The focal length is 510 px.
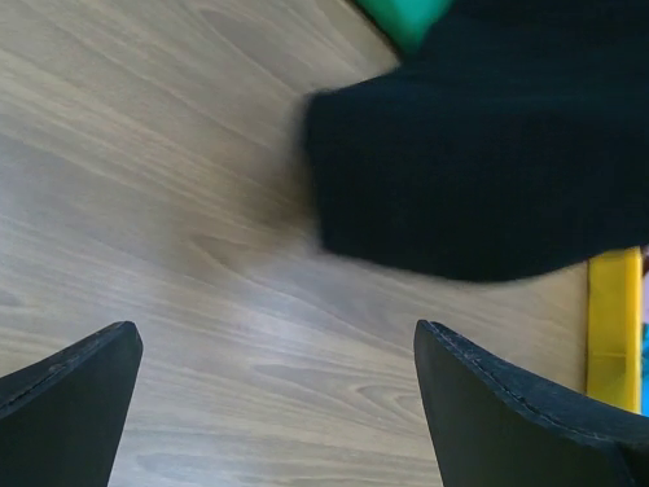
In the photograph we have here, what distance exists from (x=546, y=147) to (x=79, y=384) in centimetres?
19.2

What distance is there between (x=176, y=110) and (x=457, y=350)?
259 millimetres

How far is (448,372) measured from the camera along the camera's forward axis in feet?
0.397

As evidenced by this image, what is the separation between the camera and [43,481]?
89 mm

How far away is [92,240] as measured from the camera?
275 millimetres

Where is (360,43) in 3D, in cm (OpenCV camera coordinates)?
(3.0, -16.5, 43.2)

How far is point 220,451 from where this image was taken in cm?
31.0

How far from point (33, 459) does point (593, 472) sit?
0.090m

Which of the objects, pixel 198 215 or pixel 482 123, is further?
pixel 198 215

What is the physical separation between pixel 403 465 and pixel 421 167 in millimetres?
284

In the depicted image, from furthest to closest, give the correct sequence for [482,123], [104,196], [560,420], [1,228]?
1. [104,196]
2. [1,228]
3. [482,123]
4. [560,420]

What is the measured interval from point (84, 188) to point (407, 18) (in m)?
0.295

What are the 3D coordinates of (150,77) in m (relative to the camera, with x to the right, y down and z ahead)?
(-0.106, -0.101, 0.309)

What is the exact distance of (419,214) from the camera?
245 millimetres

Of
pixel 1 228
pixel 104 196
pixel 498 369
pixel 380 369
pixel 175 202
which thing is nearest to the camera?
pixel 498 369

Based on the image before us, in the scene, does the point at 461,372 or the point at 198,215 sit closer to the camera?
the point at 461,372

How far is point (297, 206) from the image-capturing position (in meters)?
0.371

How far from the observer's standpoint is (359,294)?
1.320 ft

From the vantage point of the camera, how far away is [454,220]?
23.7 centimetres

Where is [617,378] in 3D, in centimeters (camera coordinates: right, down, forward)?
(34.5, 16.0, 60.3)

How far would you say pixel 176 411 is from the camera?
295 mm

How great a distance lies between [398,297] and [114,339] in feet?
1.069

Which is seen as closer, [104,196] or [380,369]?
[104,196]
